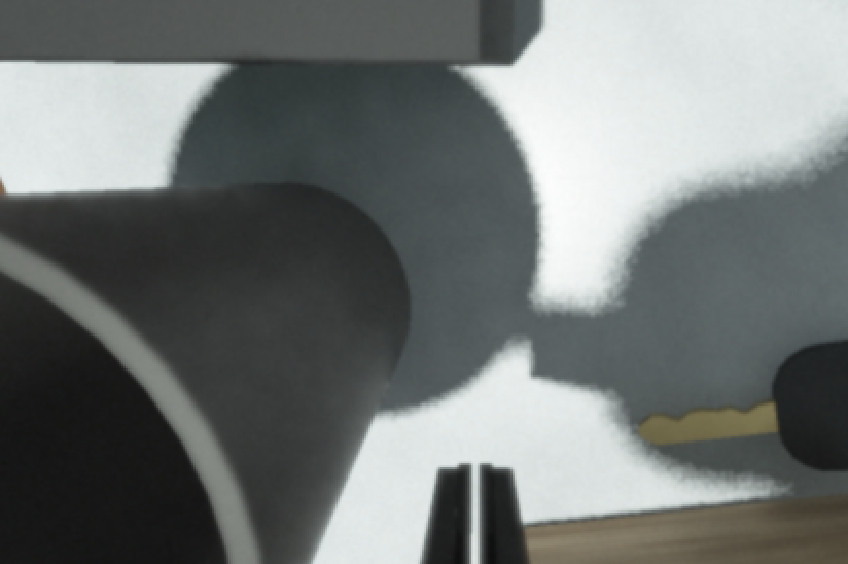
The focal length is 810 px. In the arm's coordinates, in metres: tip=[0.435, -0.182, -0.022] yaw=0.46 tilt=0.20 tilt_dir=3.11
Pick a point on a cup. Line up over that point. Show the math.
Cup: at (93, 490)
Spot straight below the gripper: (514, 380)
Error right in the image ≈ -0.065 m
Error up in the image ≈ -0.006 m
Image right, in the arm's axes = (cos(yaw), sin(yaw)) = (cos(0.46), sin(0.46)) = (0.896, 0.444)
Image up, in the arm's axes = (-sin(yaw), cos(yaw)) = (-0.444, 0.896)
Move = error right × image right + error up × image up = -0.065 × (0.896, 0.444) + (-0.006) × (-0.444, 0.896) = (-0.056, -0.034) m
Target = tip + move = (0.435, -0.182) + (-0.056, -0.034) = (0.379, -0.216) m
Length of the move = √((-0.056)² + (-0.034)²) = 0.066 m
Already lined up (within 0.02 m)? 0.066 ≥ 0.02, so no
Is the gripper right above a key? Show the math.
Key: at (818, 408)
Spot straight below the gripper: (514, 380)
Error right in the image ≈ 0.059 m
Error up in the image ≈ 0.000 m
Image right, in the arm's axes = (cos(yaw), sin(yaw)) = (cos(0.46), sin(0.46)) = (0.896, 0.444)
Image up, in the arm's axes = (-sin(yaw), cos(yaw)) = (-0.444, 0.896)
Move = error right × image right + error up × image up = 0.059 × (0.896, 0.444) + 0.000 × (-0.444, 0.896) = (0.053, 0.026) m
Target = tip + move = (0.435, -0.182) + (0.053, 0.026) = (0.488, -0.156) m
Length of the move = √(0.053² + 0.026²) = 0.059 m
Lined up (within 0.02 m)? 0.059 ≥ 0.02, so no
